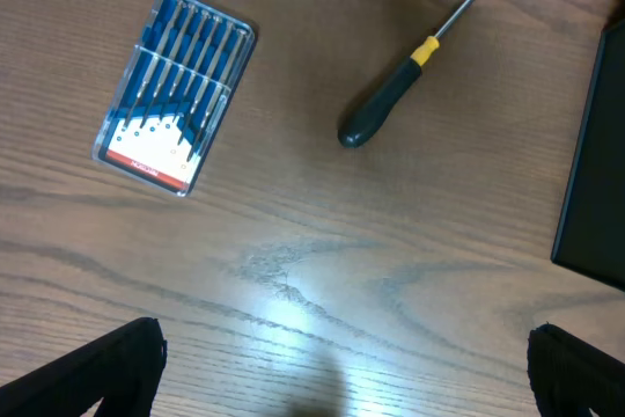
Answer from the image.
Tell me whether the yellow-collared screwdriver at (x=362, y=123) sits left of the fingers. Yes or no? no
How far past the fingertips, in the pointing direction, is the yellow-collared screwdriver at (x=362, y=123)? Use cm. 19.2 cm
